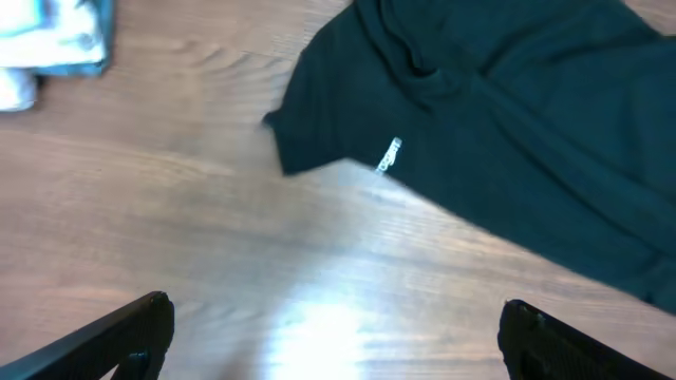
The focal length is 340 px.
1. left shift needed to align gripper with the plain black soft-fabric T-shirt at pixel (518, 89)? (yes/no)
no
2. In this picture, how far from the camera is the plain black soft-fabric T-shirt at pixel (518, 89)? [centimetres]
That's 38 cm.
